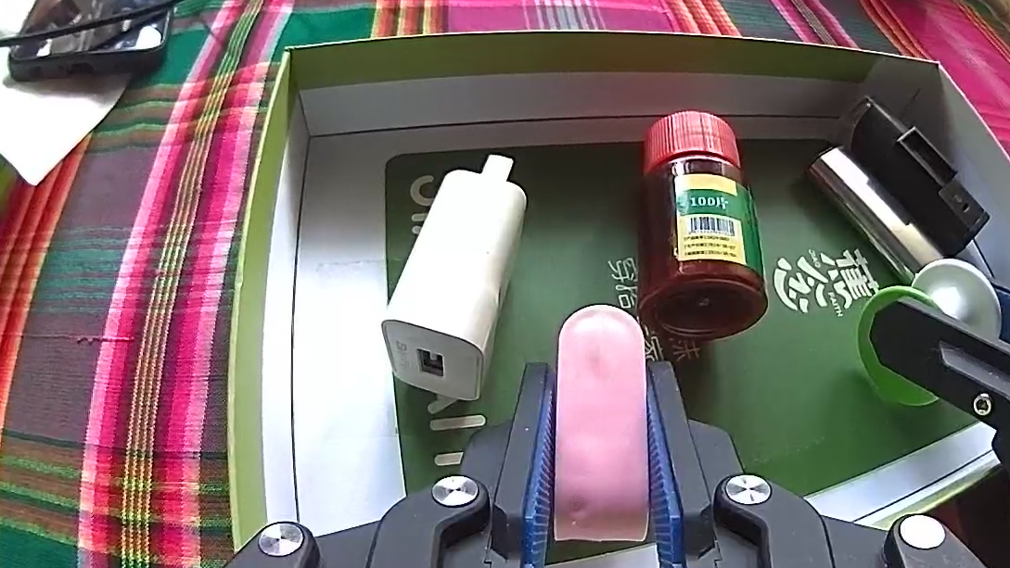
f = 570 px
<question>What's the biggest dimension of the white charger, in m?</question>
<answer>0.049 meters</answer>
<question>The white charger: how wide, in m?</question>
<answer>0.020 meters</answer>
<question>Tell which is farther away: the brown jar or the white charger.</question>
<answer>The brown jar</answer>
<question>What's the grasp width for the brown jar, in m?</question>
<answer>0.028 meters</answer>
